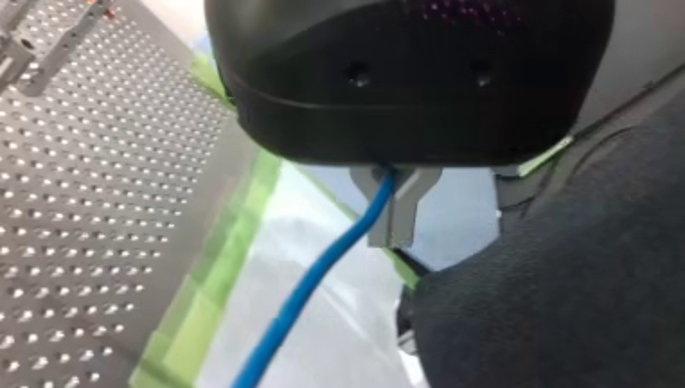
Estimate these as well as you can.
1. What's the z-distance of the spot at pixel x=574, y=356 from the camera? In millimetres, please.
598mm
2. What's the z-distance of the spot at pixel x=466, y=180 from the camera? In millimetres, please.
1144mm
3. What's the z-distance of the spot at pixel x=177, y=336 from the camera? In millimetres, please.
381mm
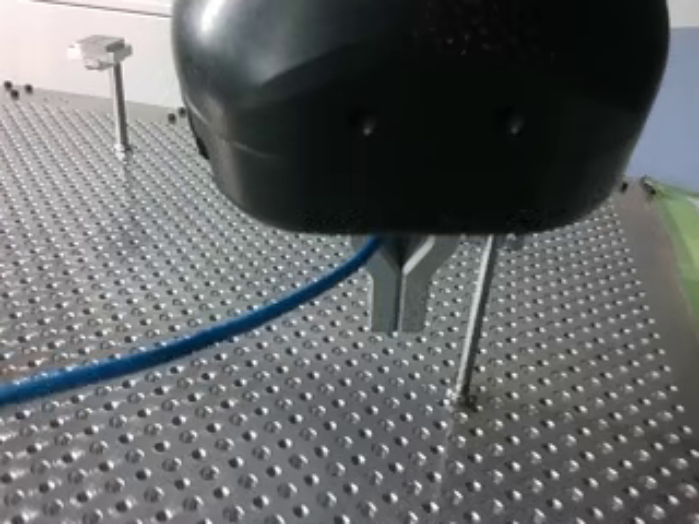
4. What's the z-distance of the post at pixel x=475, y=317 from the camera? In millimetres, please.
370mm
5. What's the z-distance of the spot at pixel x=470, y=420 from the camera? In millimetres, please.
379mm
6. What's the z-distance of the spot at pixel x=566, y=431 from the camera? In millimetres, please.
378mm
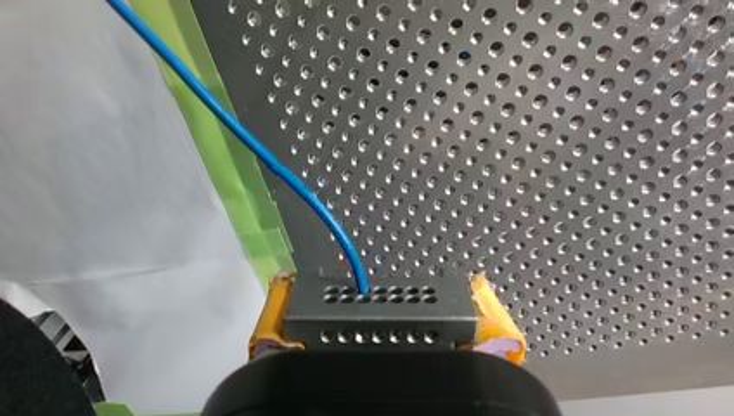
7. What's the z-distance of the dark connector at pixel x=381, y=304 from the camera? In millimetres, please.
113mm
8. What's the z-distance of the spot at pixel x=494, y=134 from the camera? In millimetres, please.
353mm
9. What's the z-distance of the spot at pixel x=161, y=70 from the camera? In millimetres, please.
361mm
